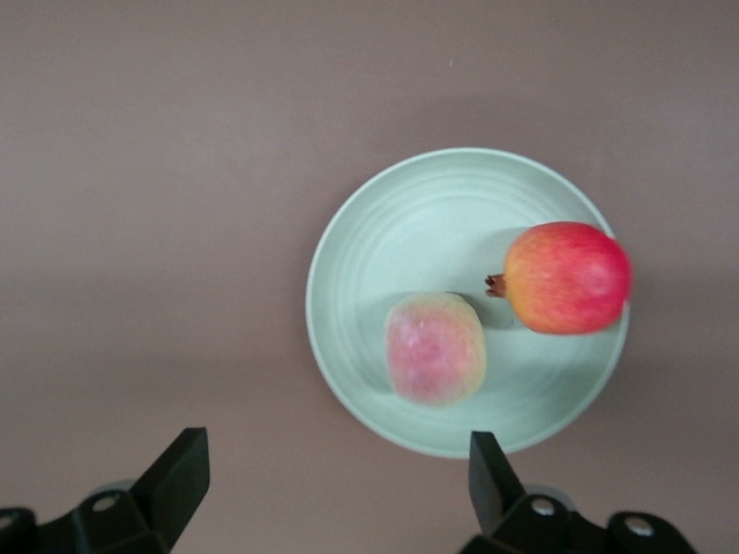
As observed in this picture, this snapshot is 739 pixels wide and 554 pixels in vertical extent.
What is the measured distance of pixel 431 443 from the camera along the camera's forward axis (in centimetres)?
35.0

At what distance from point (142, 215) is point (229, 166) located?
0.282ft

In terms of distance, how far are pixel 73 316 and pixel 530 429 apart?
0.394m

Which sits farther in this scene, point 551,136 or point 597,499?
point 597,499

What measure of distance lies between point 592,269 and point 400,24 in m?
0.219

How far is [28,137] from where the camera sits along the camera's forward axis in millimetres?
368

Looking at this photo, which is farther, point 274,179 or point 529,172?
point 274,179

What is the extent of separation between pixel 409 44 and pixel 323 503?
1.247ft

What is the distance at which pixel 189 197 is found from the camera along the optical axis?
14.18 inches

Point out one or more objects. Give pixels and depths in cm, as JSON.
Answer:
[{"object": "peach", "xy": [434, 347], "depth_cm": 28.8}, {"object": "green plate", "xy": [393, 241], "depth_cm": 34.1}, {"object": "red fruit", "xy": [566, 278], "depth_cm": 27.0}]

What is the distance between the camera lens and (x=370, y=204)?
1.070 ft

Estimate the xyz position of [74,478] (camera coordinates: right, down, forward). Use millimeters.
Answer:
(-279, 187, 414)

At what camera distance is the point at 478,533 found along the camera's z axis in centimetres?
37.7

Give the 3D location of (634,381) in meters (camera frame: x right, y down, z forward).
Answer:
(0.203, 0.079, 0.343)

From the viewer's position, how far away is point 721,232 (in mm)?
320

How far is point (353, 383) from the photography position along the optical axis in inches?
13.88

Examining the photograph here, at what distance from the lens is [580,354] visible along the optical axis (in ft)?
1.081

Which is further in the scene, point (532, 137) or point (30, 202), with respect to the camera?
point (30, 202)
